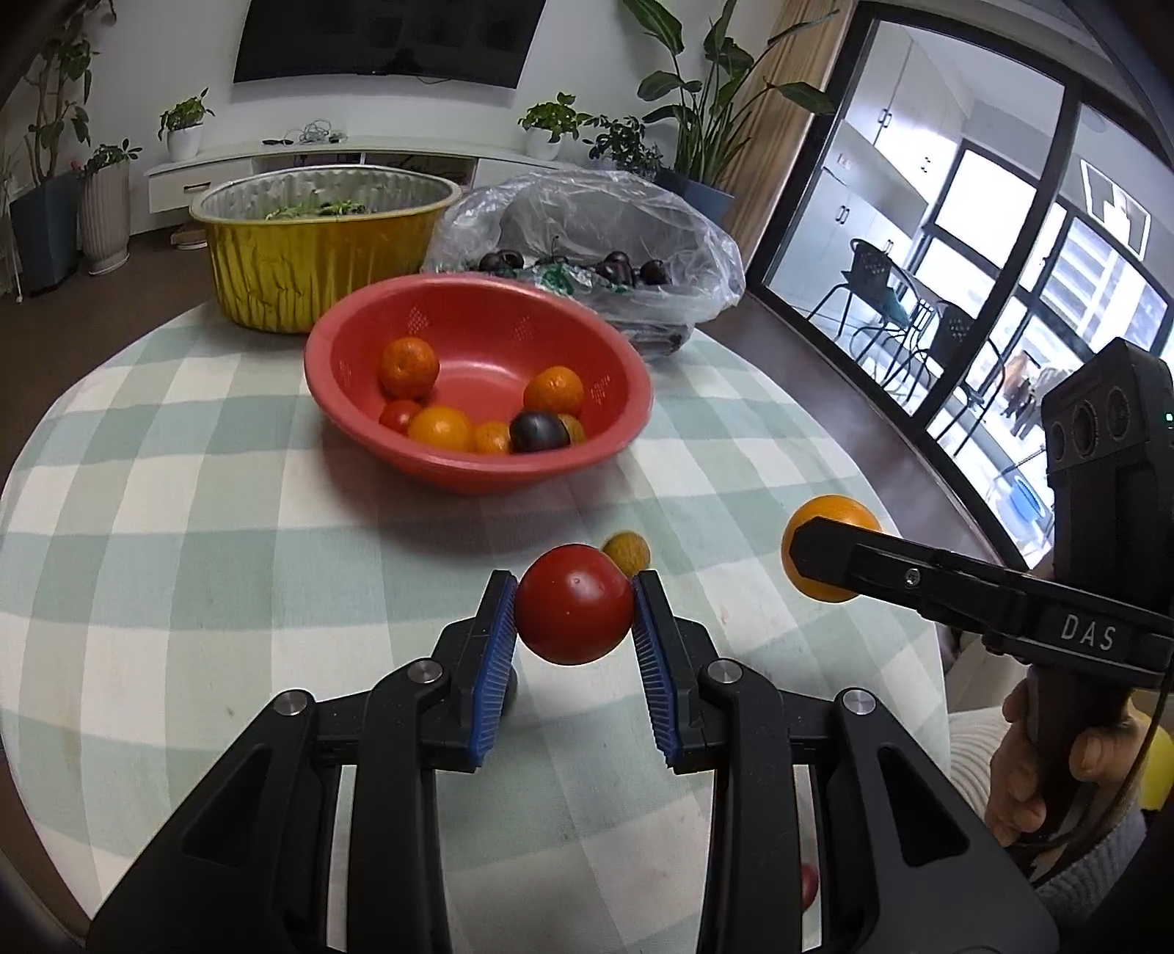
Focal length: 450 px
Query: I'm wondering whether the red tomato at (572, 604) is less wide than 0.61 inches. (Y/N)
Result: N.
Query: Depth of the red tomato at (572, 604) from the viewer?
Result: 4.2 inches.
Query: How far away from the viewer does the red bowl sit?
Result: 12.5 inches.
